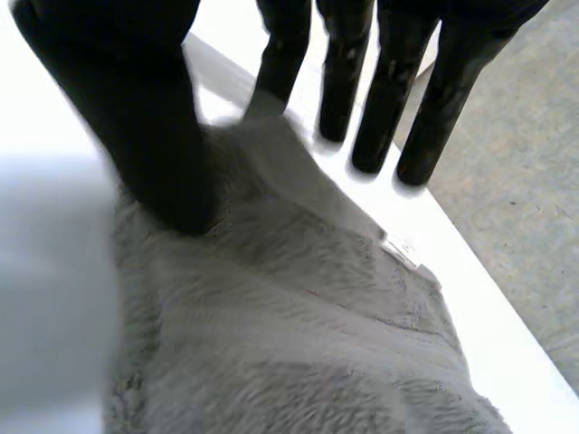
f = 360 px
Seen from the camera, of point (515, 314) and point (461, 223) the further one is point (461, 223).
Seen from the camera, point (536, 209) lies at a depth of 57.0cm.
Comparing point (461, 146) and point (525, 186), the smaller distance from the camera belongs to point (525, 186).
